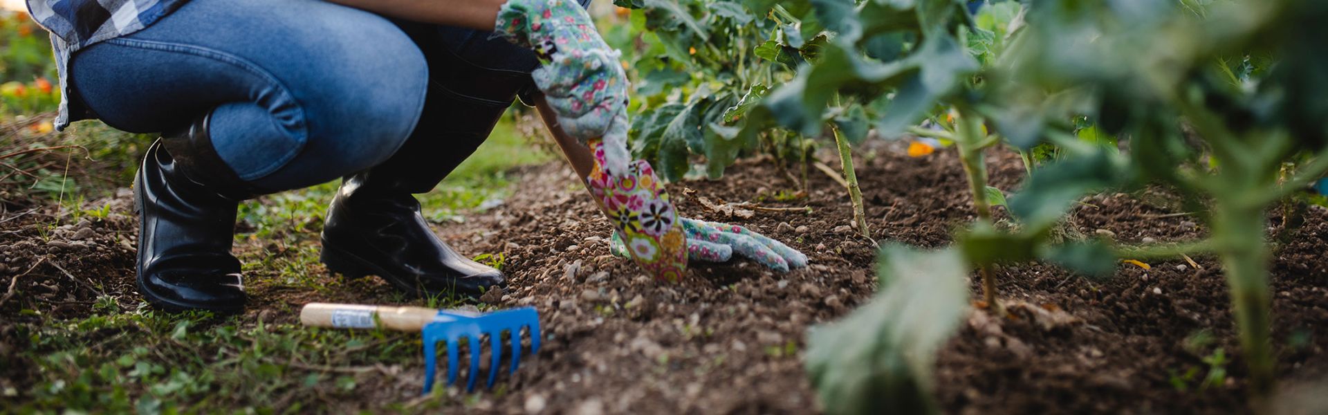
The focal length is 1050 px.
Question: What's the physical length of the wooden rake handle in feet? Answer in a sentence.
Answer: Lengthwise, the wooden rake handle comes in at around 0.5 ft.

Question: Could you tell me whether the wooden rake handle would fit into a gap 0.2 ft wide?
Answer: yes

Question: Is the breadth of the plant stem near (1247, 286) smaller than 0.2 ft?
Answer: yes

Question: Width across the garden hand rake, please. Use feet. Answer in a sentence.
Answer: The real width of the garden hand rake is roughly 0.3 ft.

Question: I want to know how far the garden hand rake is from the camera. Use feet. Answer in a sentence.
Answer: The garden hand rake is at a depth of 3.7 ft.

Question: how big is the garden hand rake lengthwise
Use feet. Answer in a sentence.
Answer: A ruler laid along the garden hand rake would read about 0.9 ft.

